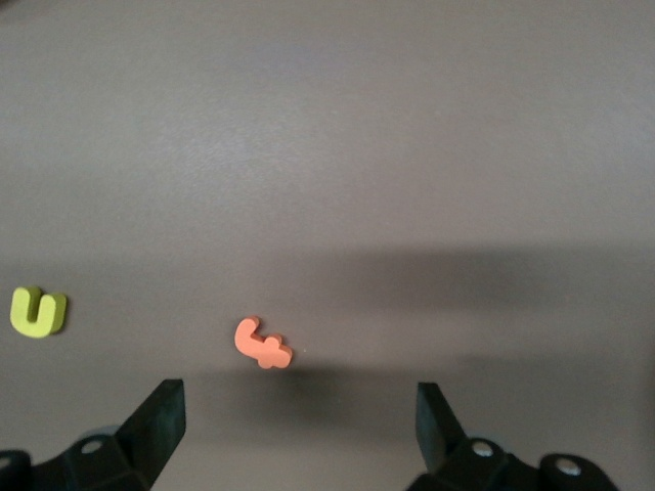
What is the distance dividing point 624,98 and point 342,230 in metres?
0.143

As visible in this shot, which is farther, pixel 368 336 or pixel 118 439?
pixel 368 336

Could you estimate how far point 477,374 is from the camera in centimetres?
19.8

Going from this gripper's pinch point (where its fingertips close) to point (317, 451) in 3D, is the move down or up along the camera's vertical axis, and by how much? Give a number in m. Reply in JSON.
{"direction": "down", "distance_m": 0.048}

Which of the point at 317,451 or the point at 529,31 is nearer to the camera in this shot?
the point at 529,31

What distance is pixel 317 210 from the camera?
0.642ft

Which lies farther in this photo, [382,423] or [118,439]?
[382,423]

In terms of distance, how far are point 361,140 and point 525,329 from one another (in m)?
0.123

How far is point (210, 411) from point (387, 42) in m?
0.207

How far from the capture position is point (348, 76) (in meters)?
0.188

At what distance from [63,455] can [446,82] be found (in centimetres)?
20.0

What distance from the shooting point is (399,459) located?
20.5cm

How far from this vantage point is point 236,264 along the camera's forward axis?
0.201m

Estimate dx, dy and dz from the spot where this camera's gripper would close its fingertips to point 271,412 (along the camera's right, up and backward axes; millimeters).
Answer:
(-20, -28, -44)

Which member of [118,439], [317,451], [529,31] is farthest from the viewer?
[317,451]

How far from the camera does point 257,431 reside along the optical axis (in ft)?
0.687

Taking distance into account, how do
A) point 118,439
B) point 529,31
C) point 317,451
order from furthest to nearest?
point 317,451 → point 529,31 → point 118,439

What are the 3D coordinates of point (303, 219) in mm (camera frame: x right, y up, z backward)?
(-13, 14, -197)

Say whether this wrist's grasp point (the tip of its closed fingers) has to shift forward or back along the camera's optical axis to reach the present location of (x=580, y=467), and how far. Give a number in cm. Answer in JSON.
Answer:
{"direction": "back", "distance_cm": 7.0}

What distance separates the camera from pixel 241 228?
0.199 m

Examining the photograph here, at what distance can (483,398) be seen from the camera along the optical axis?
0.651 feet

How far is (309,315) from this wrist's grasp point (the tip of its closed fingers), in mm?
45

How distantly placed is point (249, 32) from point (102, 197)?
112 mm

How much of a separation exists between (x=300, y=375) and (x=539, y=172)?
0.154m

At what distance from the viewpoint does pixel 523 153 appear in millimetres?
186

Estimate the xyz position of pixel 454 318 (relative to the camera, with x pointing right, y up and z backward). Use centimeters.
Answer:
(6.2, -3.5, -19.6)

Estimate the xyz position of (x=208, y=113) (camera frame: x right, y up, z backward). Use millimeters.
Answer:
(-60, 66, -195)
